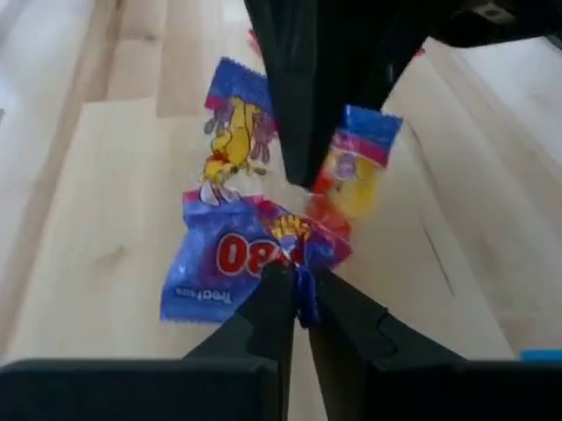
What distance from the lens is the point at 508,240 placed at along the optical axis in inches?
6.48

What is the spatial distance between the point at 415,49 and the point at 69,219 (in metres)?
0.153

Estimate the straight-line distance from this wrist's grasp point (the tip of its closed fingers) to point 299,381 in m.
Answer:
0.040

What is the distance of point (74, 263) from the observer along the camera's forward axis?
5.92 inches

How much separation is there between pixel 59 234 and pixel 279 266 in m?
0.111

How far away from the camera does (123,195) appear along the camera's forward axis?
17.4 centimetres

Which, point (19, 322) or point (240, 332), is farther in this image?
point (19, 322)

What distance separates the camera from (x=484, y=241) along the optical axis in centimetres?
16.4

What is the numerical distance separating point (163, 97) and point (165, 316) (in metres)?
0.160

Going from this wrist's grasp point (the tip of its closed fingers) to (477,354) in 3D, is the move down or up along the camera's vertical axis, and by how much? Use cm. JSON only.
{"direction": "down", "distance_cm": 3.0}

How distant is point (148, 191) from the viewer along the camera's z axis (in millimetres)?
176

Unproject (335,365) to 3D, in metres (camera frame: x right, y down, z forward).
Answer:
(0.011, 0.031, 0.075)

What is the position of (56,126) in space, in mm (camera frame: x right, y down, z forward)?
(-124, -46, 204)

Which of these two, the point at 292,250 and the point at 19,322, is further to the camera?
the point at 19,322

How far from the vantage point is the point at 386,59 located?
11.5 cm

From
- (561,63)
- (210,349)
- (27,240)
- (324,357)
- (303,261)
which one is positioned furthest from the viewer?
(561,63)

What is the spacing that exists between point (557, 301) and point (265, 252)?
12.0cm

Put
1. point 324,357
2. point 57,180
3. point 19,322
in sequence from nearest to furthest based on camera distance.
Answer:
1. point 324,357
2. point 19,322
3. point 57,180

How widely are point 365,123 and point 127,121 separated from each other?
14.8cm

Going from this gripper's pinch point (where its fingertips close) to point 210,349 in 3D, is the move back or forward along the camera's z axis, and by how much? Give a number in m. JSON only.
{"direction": "back", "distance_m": 0.050}

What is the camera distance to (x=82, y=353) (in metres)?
0.128

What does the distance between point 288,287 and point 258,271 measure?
0.71 inches

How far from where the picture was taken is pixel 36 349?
12.8 cm

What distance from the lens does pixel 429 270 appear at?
154mm

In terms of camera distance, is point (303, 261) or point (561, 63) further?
point (561, 63)

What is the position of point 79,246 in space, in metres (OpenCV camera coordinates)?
(-0.085, 0.015, 0.156)

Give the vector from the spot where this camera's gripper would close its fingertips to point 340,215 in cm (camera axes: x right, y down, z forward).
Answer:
(1.2, -1.9, 0.2)
